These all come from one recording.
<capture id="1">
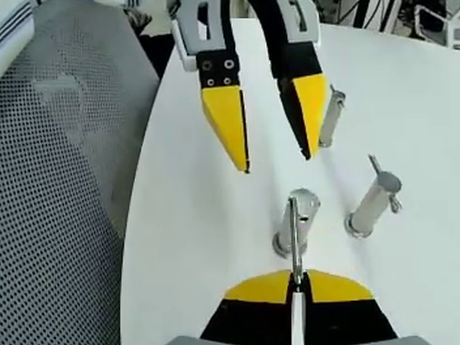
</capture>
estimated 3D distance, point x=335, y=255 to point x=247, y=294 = 13.2 centimeters.
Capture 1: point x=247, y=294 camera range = 9.1 centimeters.
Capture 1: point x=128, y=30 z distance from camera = 29.8 centimeters.
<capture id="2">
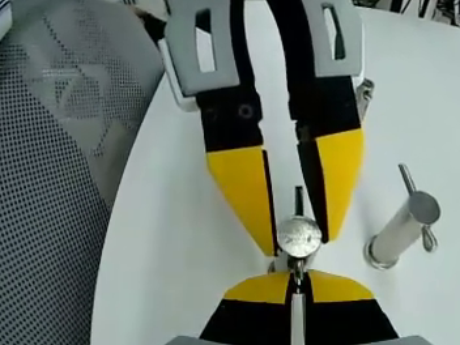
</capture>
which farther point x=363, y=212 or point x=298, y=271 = Point x=363, y=212.
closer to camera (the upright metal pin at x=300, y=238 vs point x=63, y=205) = The upright metal pin at x=300, y=238.
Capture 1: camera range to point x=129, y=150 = 29.0 centimeters.
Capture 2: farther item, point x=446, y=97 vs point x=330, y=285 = Point x=446, y=97.
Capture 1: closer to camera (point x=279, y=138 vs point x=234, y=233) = Point x=234, y=233.
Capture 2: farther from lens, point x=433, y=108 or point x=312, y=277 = Point x=433, y=108.
